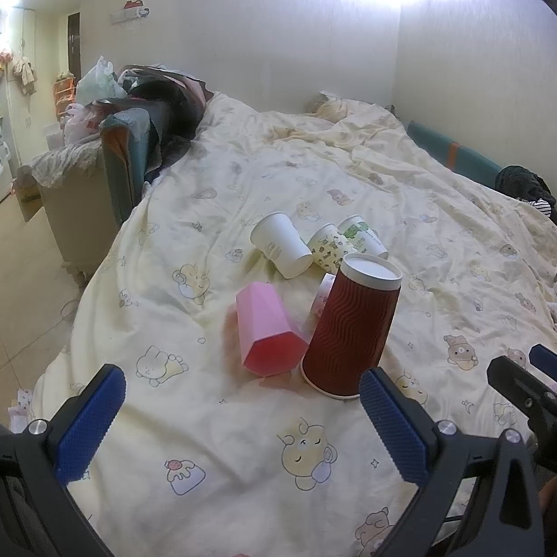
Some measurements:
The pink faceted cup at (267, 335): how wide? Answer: 56 millimetres
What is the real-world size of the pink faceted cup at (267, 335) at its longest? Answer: 106 millimetres
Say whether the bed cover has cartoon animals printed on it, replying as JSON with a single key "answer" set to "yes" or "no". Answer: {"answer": "yes"}
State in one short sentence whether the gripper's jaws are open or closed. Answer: The gripper's jaws are open.
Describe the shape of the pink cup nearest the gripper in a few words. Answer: tapered with flat, angular sides
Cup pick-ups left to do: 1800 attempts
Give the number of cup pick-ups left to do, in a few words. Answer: 1800 attempts
